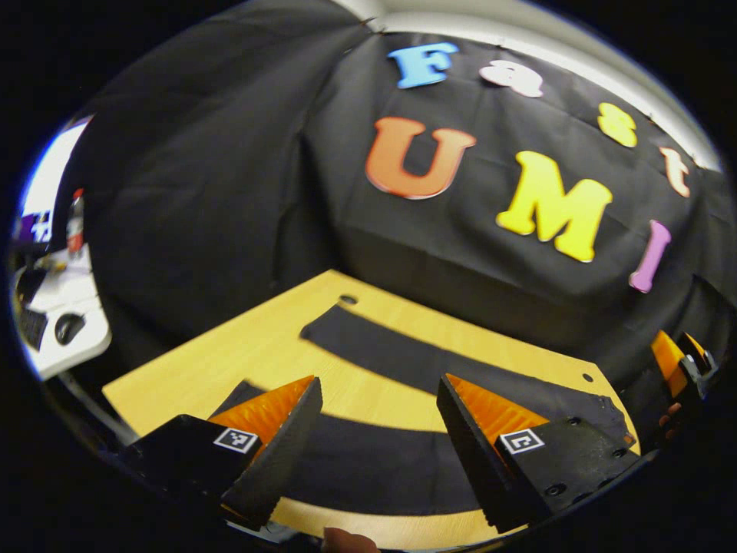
Operator: Less than 40 cm from the camera: is that where the spot at pixel (267, 293) is?
A) No
B) Yes
Robot: A
Operator: 150 cm — is the spot at pixel (209, 324) closer than that to the camera?
A) No
B) Yes
Robot: B
Operator: How far is the spot at pixel (193, 214) from me, looking through this camera?
A) 33 cm
B) 57 cm
Robot: B
Operator: Tell me the distance between the camera and the spot at pixel (426, 425).
A) 29 cm
B) 18 cm
Robot: A
